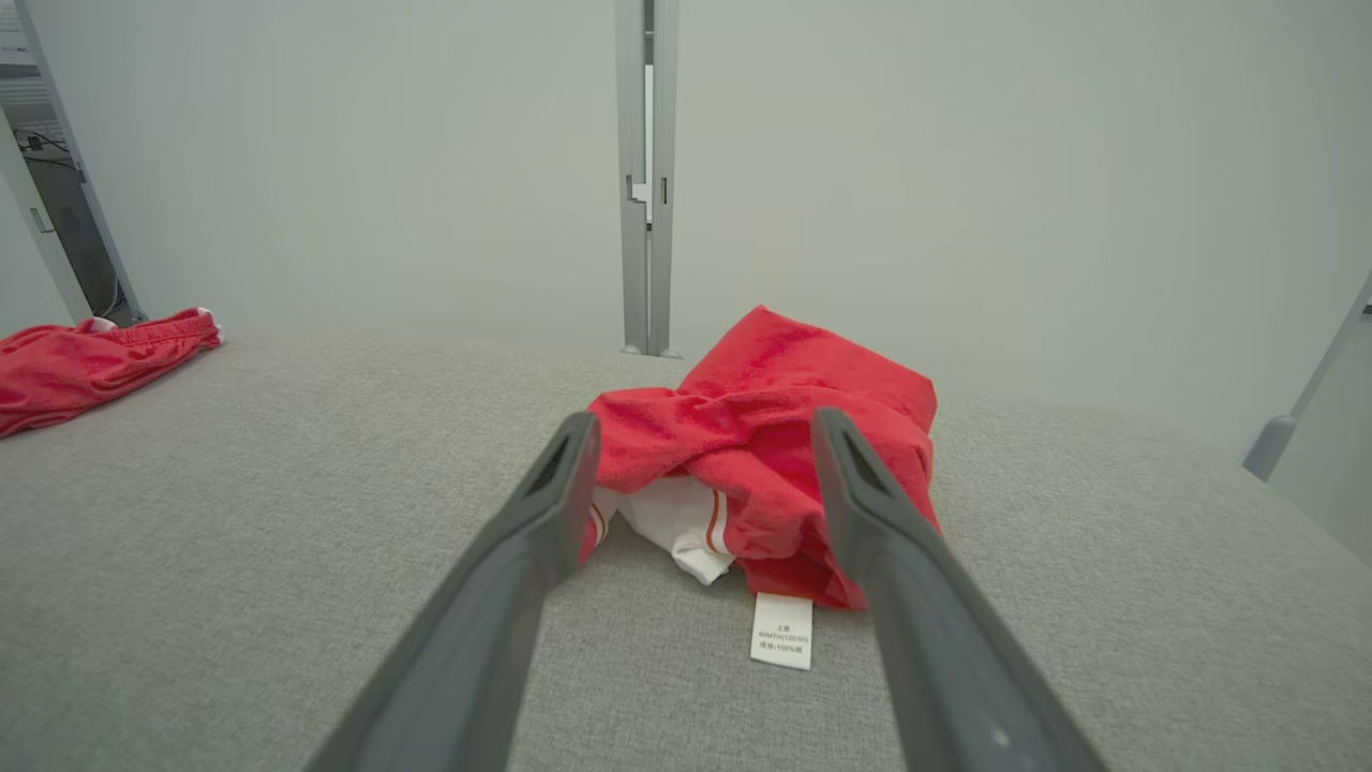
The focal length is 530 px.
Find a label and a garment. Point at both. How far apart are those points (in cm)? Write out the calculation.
Label: pixel (781, 631), depth ≈ 23.9 cm
Garment: pixel (750, 429), depth ≈ 25.1 cm
Gap in the image plane ≈ 9.1 cm
Depth gap = 25.1 - 23.9 = 1.2 cm
Total distance = sqrt(gap in the image plane^2 + depth gap^2) = sqrt(9.1^2 + 1.2^2) = 9.2 cm
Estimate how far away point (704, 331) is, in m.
0.847
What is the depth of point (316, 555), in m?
0.272
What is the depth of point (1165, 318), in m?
0.718
